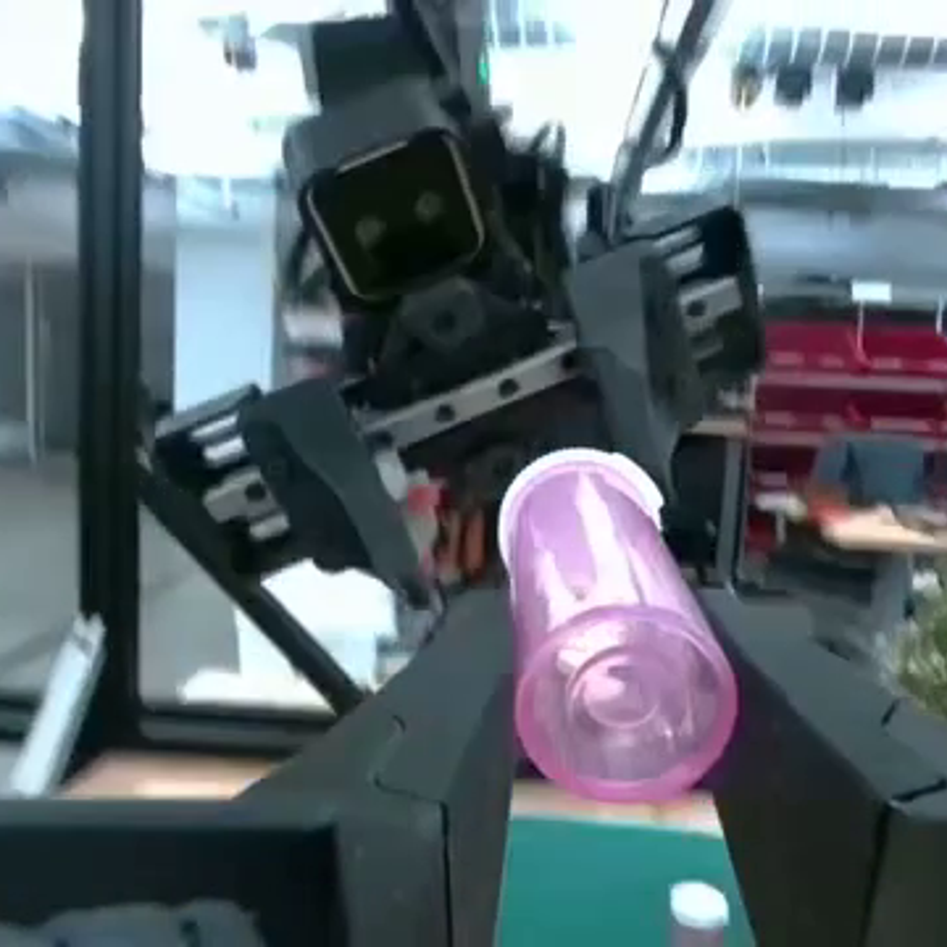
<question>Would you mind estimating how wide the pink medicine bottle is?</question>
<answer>About 20 millimetres</answer>
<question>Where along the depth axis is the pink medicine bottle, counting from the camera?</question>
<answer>About 86 millimetres</answer>
